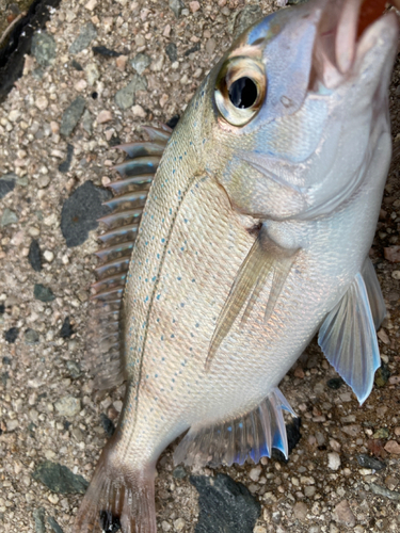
How far is the dark rock near (82, 212) from me, looking through this camera? (in mm) Tell me briefly. -> From the lens, the dark rock near (82, 212) is about 176 millimetres away.
The dark rock near (82, 212) — how long is it? (in mm) Tell me briefly. -> Along its longest axis, the dark rock near (82, 212) measures 20 millimetres.
